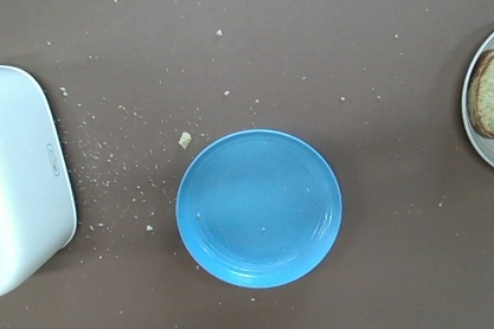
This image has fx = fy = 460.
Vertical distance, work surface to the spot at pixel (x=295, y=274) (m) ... 0.02
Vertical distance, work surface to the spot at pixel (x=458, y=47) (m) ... 0.00
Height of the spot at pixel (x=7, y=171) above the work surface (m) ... 0.14
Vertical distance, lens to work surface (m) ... 0.55
